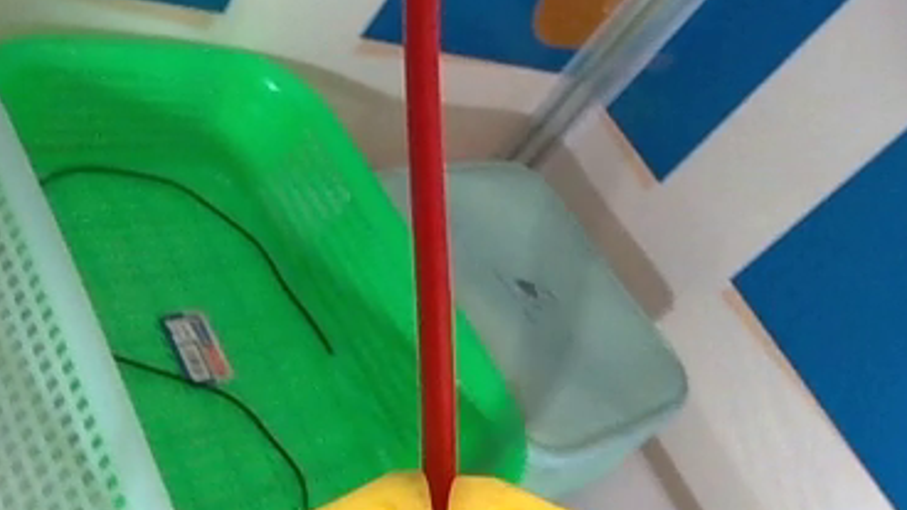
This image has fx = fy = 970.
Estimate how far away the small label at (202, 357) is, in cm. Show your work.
Actual size ≈ 5.3 cm
Opposite edges: (178, 314), (216, 383)
Apparent size = √((216 - 178)² + (383 - 314)²) = 79 px
Depth = focal length × actual size / apparent size = 970 × 5.3 / 79 = 65.1 cm
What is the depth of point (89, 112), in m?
0.657
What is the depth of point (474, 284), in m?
0.698
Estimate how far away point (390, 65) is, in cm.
81.5
